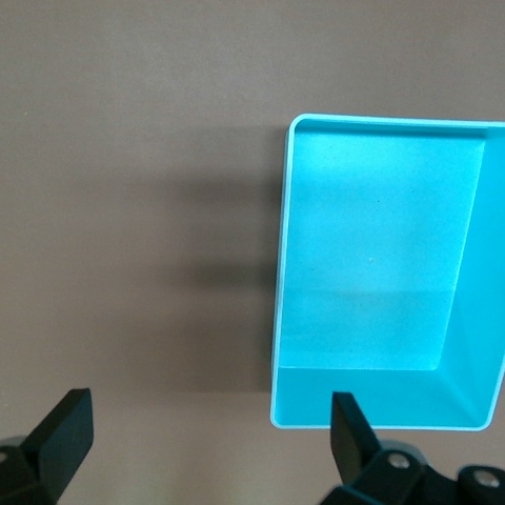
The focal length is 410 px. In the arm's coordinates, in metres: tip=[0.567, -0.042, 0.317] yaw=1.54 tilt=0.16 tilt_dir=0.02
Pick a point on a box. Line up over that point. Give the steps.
Box: at (492, 263)
Spot straight below the gripper: (227, 230)
Offset right in the picture ~ 0.284 m
Offset up in the picture ~ -0.029 m
Picture right, in the arm's axes = (cos(yaw), sin(yaw)) = (cos(1.54), sin(1.54)) = (0.031, 1.000)
Picture up, in the arm's axes = (-sin(yaw), cos(yaw)) = (-1.000, 0.031)
Move = offset right * picture right + offset up * picture up = 0.284 * (0.031, 1.000) + (-0.029) * (-1.000, 0.031) = (0.038, 0.283) m
Target = tip + move = (0.567, -0.042) + (0.038, 0.283) = (0.605, 0.241) m
Length of the move = sqrt(0.038**2 + 0.283**2) = 0.286 m
Already lined up (within 0.02 m)? 0.286 >= 0.02, so no
